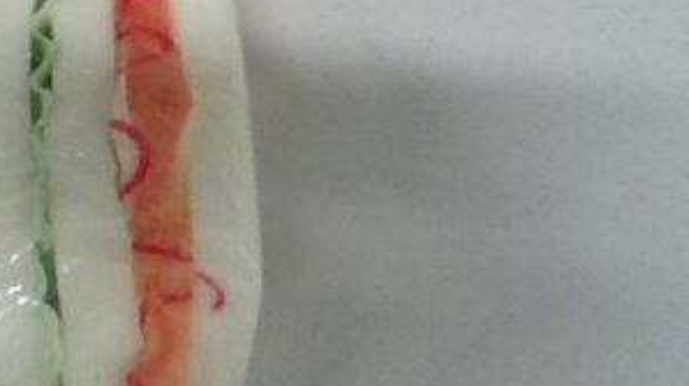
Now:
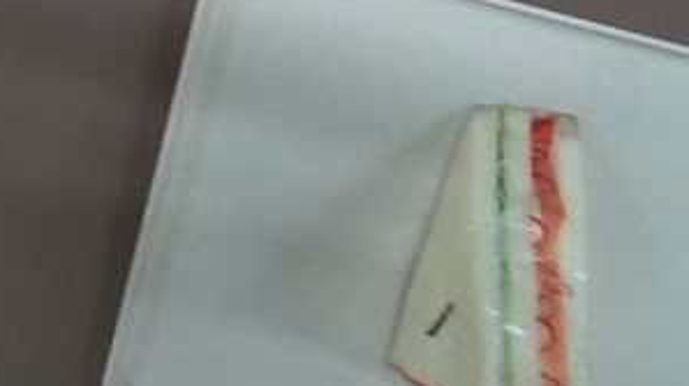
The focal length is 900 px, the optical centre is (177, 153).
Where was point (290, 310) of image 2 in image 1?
out of view
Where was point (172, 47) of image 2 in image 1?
out of view
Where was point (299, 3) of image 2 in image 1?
out of view
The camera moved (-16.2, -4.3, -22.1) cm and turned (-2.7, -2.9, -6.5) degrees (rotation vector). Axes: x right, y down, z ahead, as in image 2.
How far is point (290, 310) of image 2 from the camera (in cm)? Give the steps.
In image 1: out of view, so can't triangulate
Depth by eye ≈ 45.1 cm
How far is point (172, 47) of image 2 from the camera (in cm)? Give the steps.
In image 1: out of view, so can't triangulate
Depth by eye ≈ 41.3 cm
